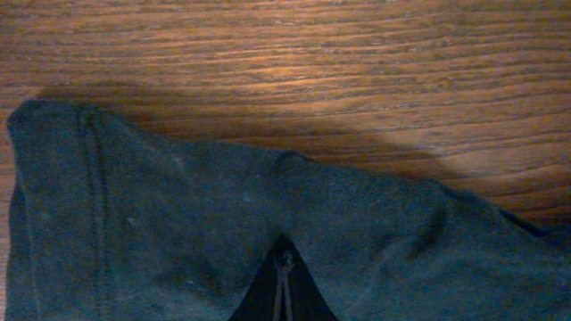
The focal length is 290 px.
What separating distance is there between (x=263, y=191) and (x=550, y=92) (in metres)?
0.100

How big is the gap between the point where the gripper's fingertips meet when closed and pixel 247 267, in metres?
0.014

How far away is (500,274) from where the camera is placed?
3.92 inches

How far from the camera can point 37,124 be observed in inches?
3.51

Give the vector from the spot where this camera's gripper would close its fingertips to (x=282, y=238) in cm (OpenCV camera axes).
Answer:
(0.0, -0.8, 0.2)

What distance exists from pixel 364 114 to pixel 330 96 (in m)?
0.013

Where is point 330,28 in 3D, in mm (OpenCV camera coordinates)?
(14, -42, 91)

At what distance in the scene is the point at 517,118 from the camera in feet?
0.313

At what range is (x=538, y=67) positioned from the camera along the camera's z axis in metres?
0.093

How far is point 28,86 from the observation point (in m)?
0.092

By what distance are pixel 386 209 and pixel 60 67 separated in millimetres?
114

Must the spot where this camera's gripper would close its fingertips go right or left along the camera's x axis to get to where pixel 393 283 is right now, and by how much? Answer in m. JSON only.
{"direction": "right", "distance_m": 0.038}

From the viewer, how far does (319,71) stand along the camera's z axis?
92 mm

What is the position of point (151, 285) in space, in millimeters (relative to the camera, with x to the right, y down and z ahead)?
(-47, 43, 100)

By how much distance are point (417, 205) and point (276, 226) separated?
0.047 meters

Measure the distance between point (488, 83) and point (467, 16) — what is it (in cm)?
2.2

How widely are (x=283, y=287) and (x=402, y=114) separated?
65 millimetres

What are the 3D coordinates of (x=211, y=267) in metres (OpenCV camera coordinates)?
(-0.026, 0.037, 0.100)

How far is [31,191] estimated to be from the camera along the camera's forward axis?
0.305 ft

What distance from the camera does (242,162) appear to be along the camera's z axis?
93 mm

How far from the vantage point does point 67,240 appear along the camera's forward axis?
97 millimetres
